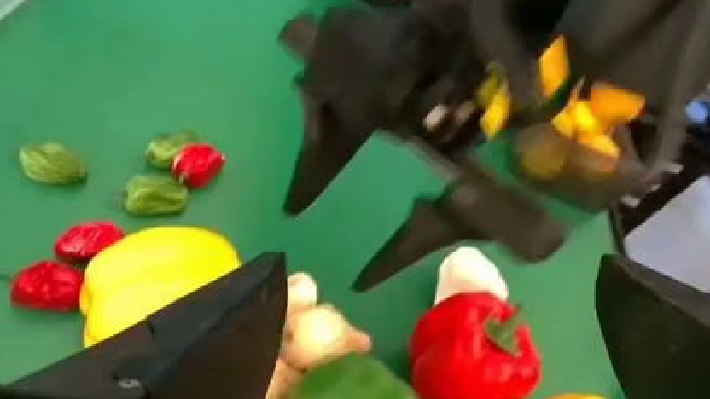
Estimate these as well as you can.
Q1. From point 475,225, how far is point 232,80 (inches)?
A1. Approximately 12.9 inches.

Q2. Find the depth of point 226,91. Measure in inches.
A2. Approximately 19.4 inches.

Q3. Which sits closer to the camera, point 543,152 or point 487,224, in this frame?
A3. Point 487,224.

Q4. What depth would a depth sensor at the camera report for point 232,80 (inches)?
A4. Approximately 19.9 inches.

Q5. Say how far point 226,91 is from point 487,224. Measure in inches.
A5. Approximately 12.7 inches.

